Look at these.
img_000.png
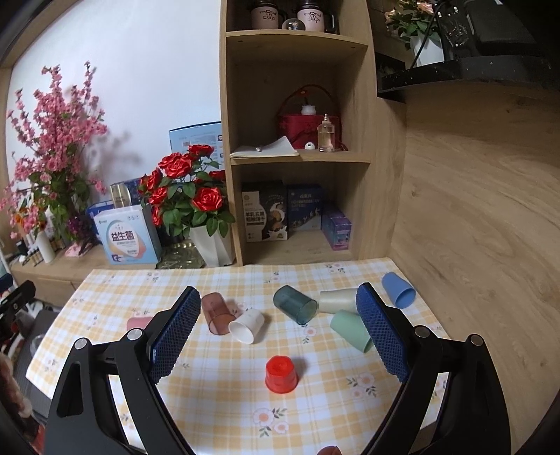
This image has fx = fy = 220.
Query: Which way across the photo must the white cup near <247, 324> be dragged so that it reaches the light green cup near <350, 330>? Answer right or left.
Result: right
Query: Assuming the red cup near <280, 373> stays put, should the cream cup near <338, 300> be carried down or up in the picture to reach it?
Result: down
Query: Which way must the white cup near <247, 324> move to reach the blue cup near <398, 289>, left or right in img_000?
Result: right
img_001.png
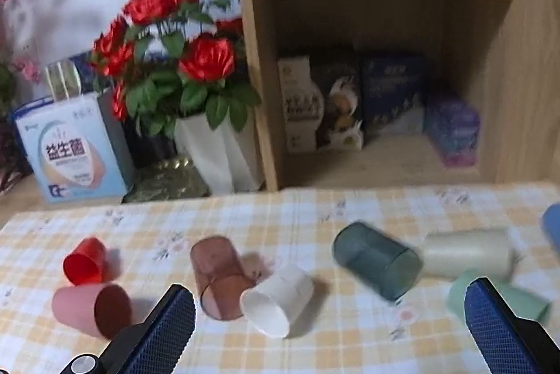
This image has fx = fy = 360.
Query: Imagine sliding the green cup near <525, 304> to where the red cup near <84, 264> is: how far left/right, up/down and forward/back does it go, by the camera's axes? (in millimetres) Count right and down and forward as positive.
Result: [-556, -3, 137]
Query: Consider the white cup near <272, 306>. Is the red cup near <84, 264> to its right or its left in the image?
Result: left
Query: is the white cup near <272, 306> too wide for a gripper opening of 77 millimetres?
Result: no
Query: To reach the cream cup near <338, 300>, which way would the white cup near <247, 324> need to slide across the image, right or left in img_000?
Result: right
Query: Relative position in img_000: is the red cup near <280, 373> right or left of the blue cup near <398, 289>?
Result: left
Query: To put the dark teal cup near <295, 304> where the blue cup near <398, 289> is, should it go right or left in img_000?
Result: right
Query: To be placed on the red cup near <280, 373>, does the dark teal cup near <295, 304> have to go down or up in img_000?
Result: down
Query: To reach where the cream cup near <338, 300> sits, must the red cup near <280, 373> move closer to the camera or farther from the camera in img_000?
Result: farther
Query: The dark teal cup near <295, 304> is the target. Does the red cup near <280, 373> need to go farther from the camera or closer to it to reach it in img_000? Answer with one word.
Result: farther
